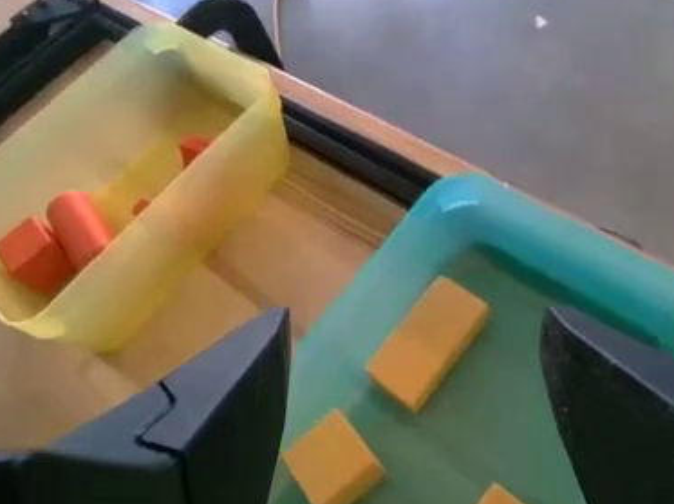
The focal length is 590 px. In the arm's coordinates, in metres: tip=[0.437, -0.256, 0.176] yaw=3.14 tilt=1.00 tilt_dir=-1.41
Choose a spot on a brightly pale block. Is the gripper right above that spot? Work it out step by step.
Brightly pale block: pixel (412, 362)
Spot straight below the gripper: (486, 492)
Offset right in the image ≈ -0.028 m
Offset up in the image ≈ 0.062 m
Image right, in the arm's axes = (cos(yaw), sin(yaw)) = (cos(3.14), sin(3.14)) = (-1.000, 0.002)
Image up, in the arm's axes = (-sin(yaw), cos(yaw)) = (-0.002, -1.000)
Move = offset right * image right + offset up * image up = -0.028 * (-1.000, 0.002) + 0.062 * (-0.002, -1.000) = (0.028, -0.062) m
Target = tip + move = (0.437, -0.256) + (0.028, -0.062) = (0.465, -0.318) m
Length of the move = sqrt(0.028^2 + (-0.062)^2) = 0.068 m
Lined up (within 0.02 m)? 0.068 >= 0.02, so no
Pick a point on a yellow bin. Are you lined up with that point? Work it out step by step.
Yellow bin: pixel (170, 89)
Spot straight below the gripper: (486, 492)
Offset right in the image ≈ -0.188 m
Offset up in the image ≈ 0.273 m
Image right, in the arm's axes = (cos(yaw), sin(yaw)) = (cos(3.14), sin(3.14)) = (-1.000, 0.002)
Image up, in the arm's axes = (-sin(yaw), cos(yaw)) = (-0.002, -1.000)
Move = offset right * image right + offset up * image up = -0.188 * (-1.000, 0.002) + 0.273 * (-0.002, -1.000) = (0.187, -0.273) m
Target = tip + move = (0.437, -0.256) + (0.187, -0.273) = (0.624, -0.529) m
Length of the move = sqrt(0.187^2 + (-0.273)^2) = 0.331 m
Lined up (within 0.02 m)? 0.331 >= 0.02, so no
